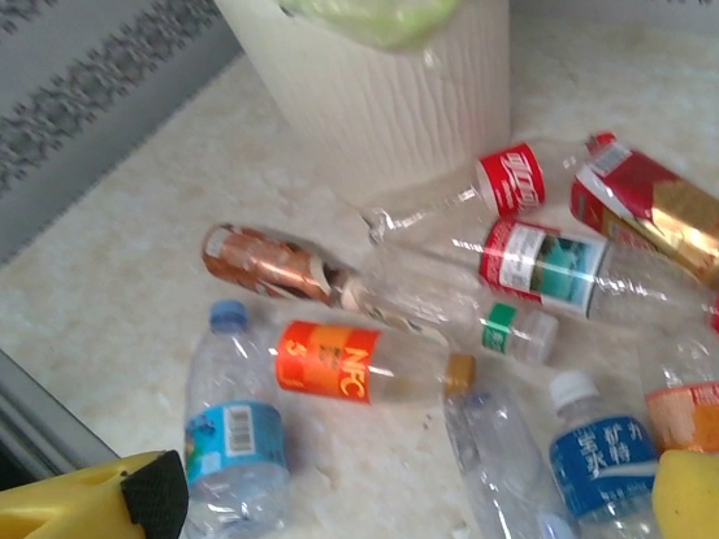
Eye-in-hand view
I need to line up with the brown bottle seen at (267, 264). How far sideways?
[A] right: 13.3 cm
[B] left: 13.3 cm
B
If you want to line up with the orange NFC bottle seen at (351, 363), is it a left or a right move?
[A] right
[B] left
B
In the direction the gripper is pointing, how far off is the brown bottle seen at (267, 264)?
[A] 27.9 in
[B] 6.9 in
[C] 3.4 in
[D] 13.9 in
D
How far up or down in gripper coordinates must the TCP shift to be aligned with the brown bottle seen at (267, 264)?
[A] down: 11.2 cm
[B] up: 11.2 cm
A
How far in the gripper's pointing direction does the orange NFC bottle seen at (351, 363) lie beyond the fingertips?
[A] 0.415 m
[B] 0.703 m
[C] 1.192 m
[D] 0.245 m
D
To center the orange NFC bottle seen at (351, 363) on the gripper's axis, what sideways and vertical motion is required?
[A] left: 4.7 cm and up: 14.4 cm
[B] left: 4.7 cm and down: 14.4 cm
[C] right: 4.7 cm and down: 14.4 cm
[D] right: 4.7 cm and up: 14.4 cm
B
